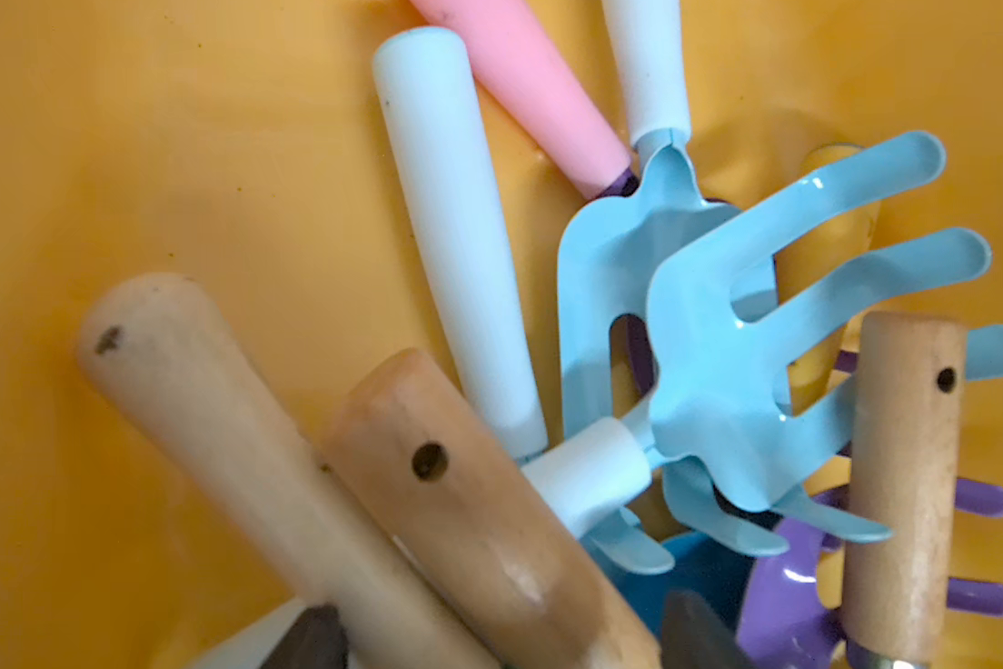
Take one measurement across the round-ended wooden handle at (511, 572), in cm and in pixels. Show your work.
Physical size ≈ 2.1 cm
Edge pixels: (461, 614), (564, 529)
Apparent size = √((564 − 461)² + (614 − 529)²) = 134 px
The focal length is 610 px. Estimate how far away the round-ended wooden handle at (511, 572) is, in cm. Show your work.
Distance from the camera = focal length × physical size / apparent size = 610 × 2.1 / 134 = 9.6 cm
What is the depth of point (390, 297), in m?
0.152
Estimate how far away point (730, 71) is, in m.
0.208
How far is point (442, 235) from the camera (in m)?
0.139
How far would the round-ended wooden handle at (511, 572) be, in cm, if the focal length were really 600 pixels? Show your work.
Distance from the camera = focal length × physical size / apparent size = 600 × 2.1 / 134 = 9.4 cm
